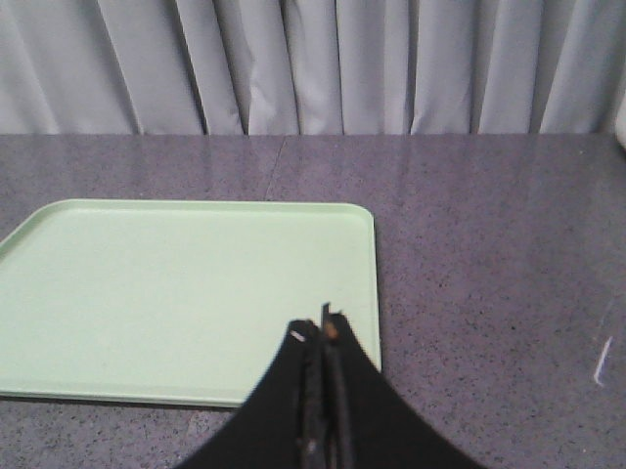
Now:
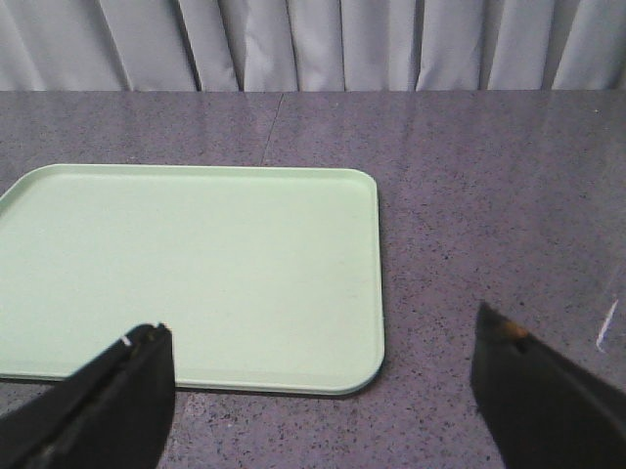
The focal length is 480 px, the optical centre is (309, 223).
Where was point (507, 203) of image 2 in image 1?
[498, 236]
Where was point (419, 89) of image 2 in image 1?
[413, 133]
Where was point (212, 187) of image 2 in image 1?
[217, 220]
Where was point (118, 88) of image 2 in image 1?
[129, 132]
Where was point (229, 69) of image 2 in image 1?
[234, 115]
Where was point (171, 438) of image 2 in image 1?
[176, 453]
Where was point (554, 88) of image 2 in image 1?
[541, 132]
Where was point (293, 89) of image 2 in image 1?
[295, 133]
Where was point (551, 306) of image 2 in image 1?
[541, 330]
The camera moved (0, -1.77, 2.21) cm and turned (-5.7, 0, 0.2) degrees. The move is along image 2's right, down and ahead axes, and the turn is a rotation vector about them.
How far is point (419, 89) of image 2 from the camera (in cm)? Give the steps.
Same point in image 1: (413, 133)
Lens distortion: small
Corrected for the turn = (413, 133) rotated by (5.7, 0, -0.2) degrees = (415, 82)
Parallax in y = 82 - 89 = -7 px, too small to triangulate
Estimated depth: about 70.4 cm
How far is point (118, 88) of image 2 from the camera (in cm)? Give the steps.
Same point in image 1: (129, 132)
Lens distortion: small
Corrected for the turn = (129, 132) rotated by (5.7, 0, -0.2) degrees = (124, 82)
Parallax in x = 124 - 118 = 6 px, too small to triangulate
Estimated depth: about 74.4 cm
